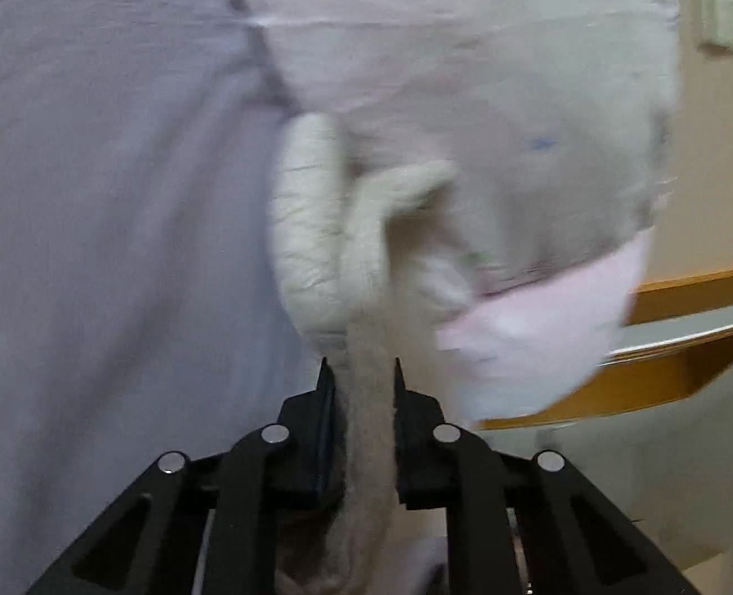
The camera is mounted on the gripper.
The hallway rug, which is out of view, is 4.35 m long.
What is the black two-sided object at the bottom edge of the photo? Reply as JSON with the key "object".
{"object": "robot gripper"}

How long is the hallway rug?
4.35 m long

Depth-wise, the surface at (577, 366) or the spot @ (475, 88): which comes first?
spot @ (475, 88)

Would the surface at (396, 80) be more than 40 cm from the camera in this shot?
no

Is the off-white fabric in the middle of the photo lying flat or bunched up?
The off-white fabric is bunched up.

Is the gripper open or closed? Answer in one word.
Open

